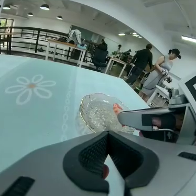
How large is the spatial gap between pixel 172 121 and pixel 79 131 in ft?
0.569

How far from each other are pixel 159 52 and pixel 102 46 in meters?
3.224

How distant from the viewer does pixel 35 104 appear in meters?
0.174

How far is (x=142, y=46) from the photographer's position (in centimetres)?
381.8

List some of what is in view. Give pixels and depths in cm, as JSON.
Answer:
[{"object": "plate", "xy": [94, 115], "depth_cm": 21.2}, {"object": "shrimp", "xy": [117, 108], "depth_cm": 17.5}]

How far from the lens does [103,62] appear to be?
8.393ft

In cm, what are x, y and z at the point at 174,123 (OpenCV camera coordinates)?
(11.4, 4.0, 8.6)

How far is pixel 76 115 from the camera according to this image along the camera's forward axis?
195 mm

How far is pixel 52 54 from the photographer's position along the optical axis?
2428mm

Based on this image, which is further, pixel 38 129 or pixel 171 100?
pixel 38 129

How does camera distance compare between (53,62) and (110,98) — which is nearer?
(110,98)

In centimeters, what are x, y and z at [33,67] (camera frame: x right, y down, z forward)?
(-29.7, -13.5, 29.7)

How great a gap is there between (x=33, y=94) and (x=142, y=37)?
402.1 centimetres

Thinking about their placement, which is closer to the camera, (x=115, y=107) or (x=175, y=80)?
(x=115, y=107)

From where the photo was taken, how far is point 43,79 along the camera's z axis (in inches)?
10.40

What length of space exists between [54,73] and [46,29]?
10.776 feet

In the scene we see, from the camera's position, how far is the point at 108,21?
165.16 inches

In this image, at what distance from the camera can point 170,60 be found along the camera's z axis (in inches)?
48.44
